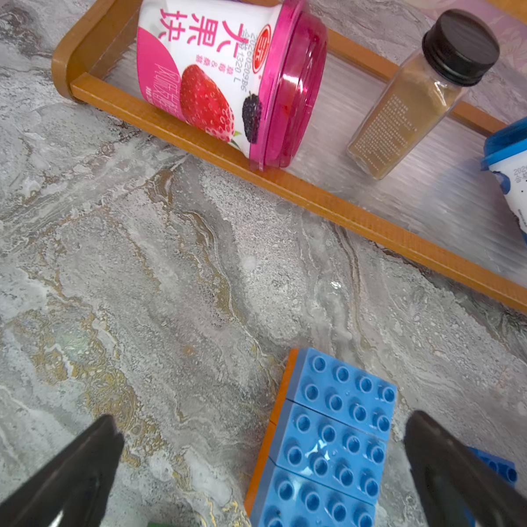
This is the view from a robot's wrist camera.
### how far till the fingertips are even with the blue slab at (294, 502)
A: 0.024 m
B: 0.043 m
C: 0.141 m
D: 0.078 m
A

### Shift the hand to face the spice bottle at (458, 53): how much over and up or down?
A: 0.110 m right / 0.110 m up
B: 0.110 m left / 0.110 m down
C: 0.110 m left / 0.110 m up
D: 0.110 m right / 0.110 m down
A

### How much farther forward along the approach axis is the blue block at (330, 387) than the fingertips?
A: 0.046 m
B: 0.065 m
C: 0.130 m
D: 0.092 m
B

### From the camera, how far is the spice bottle at (458, 53)?
A: 0.167 m
B: 0.293 m
A

### Q: lateral offset of the blue block at (330, 387) from the end effector's fingertips.
A: 0.040 m right
B: 0.040 m left
A

### Would you say the blue slab at (294, 502) is left or right of the gripper?
A: left
B: right
B

